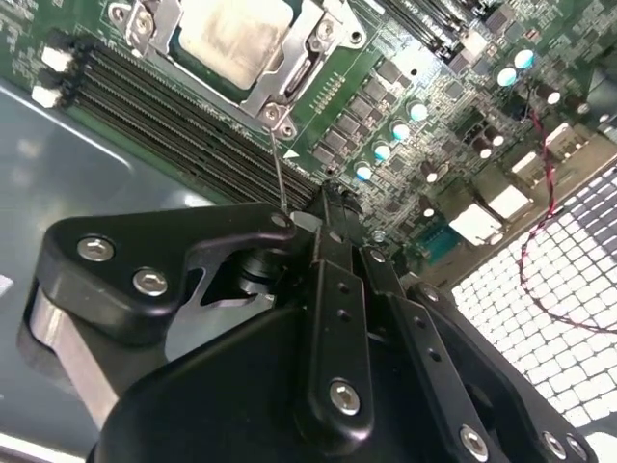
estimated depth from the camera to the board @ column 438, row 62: 17.7cm
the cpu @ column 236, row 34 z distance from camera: 16.8cm
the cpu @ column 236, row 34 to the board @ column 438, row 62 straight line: 9.3cm
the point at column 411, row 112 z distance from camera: 18.3cm
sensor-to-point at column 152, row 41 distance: 17.3cm
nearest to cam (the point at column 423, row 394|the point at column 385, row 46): The point at column 423, row 394
